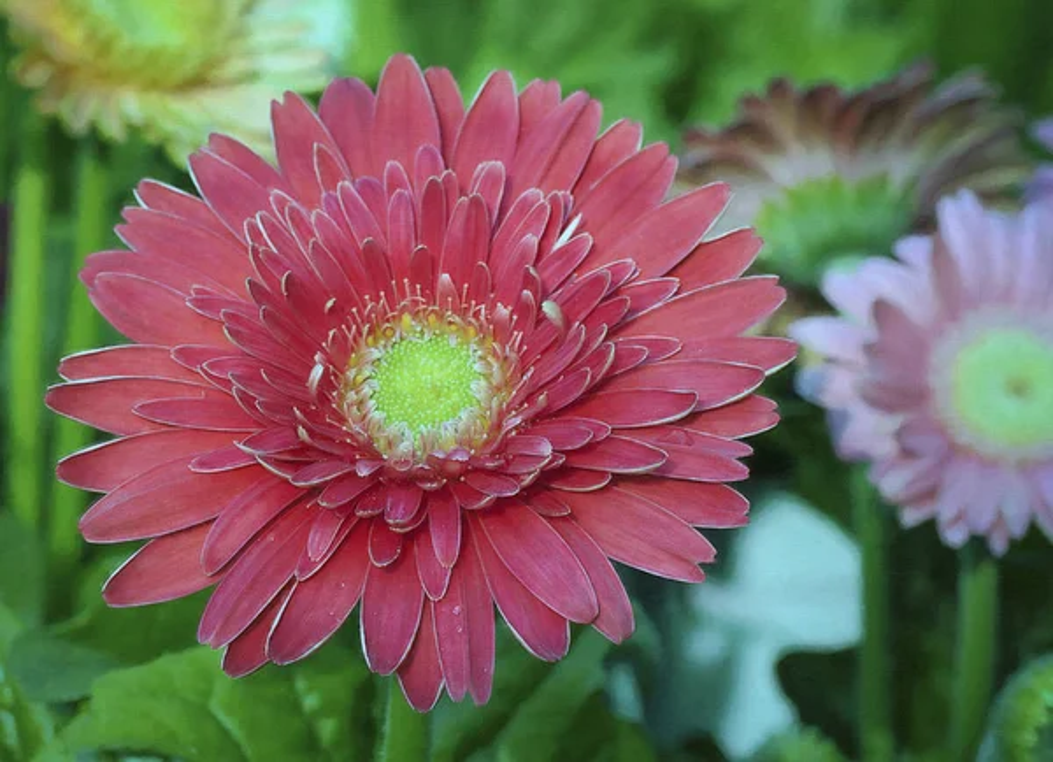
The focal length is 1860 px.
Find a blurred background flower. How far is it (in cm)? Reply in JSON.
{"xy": [855, 164], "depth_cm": 36.5}
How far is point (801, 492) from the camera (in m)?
0.386
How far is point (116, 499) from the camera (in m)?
0.243
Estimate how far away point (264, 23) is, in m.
0.349
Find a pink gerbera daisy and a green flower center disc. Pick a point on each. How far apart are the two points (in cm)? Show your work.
Pink gerbera daisy: pixel (422, 378), depth ~ 27.2 cm
Green flower center disc: pixel (425, 381), depth ~ 27.2 cm
Offset across the image ~ 0.1 cm
Depth offset = 27.2 - 27.2 = 0.0 cm
Straight-line distance = sqrt(offset across the image**2 + depth offset**2) = sqrt(0.1**2 + 0.0**2) = 0.1 cm
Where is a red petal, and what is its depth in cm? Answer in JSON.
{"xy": [164, 503], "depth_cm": 24.4}
